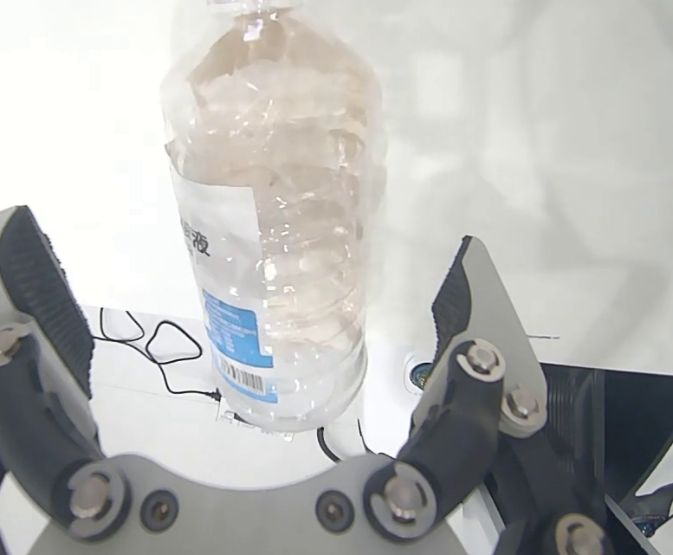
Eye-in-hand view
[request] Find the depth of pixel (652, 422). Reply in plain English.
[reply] The camera's distance to pixel (652, 422) comes out to 71.0 cm.
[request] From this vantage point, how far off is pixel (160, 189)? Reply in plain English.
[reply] Pixel (160, 189) lies at roughly 17.2 cm from the camera.
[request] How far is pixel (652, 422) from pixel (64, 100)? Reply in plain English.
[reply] Pixel (652, 422) and pixel (64, 100) are 85.7 cm apart.
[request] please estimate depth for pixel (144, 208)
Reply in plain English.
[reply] From the viewpoint of this photo, pixel (144, 208) is 17.8 cm away.
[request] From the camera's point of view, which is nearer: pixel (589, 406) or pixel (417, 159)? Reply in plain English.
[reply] In this photo, of pixel (589, 406) and pixel (417, 159), the one closer to the camera is pixel (417, 159).
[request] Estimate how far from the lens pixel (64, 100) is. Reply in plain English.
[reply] The depth of pixel (64, 100) is 14.5 cm.
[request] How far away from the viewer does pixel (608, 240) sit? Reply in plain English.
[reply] The estimated depth of pixel (608, 240) from the camera is 18.0 cm.
